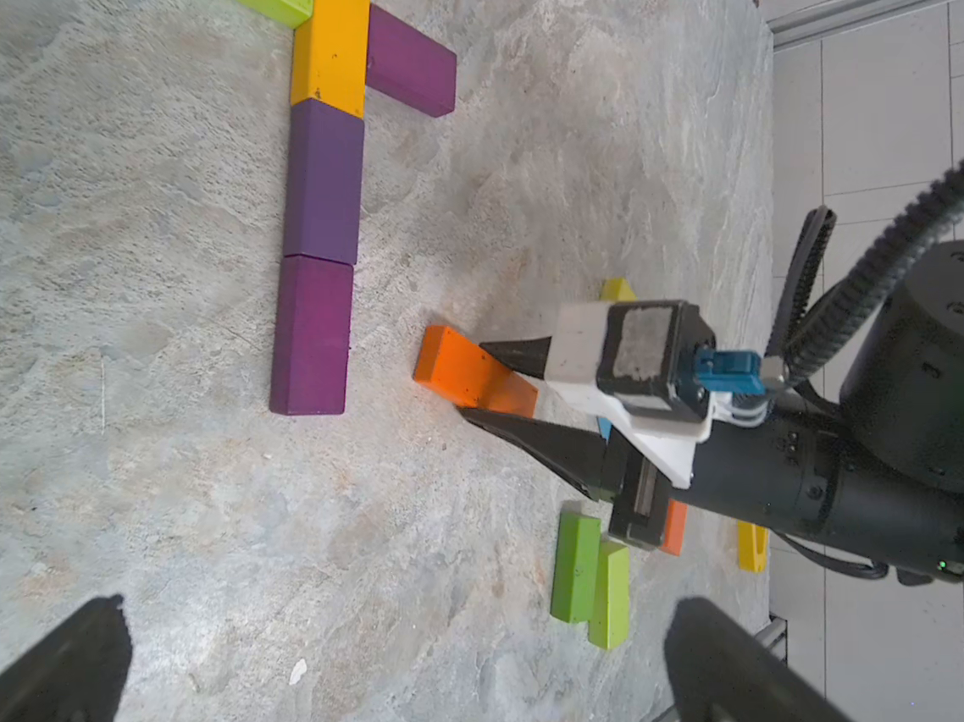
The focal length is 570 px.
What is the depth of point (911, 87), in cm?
67.5
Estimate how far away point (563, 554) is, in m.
0.36
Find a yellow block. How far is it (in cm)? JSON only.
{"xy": [331, 38], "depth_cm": 23.4}
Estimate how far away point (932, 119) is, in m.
0.66
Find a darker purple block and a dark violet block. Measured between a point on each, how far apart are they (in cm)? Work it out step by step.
Darker purple block: pixel (325, 133), depth ≈ 23.1 cm
Dark violet block: pixel (410, 63), depth ≈ 26.6 cm
Difference in the image plane ≈ 5.3 cm
Depth difference = 26.6 - 23.1 = 3.5 cm
Distance = √(difference in the image plane² + depth difference²) = √(5.3² + 3.5²) = 6.4 cm
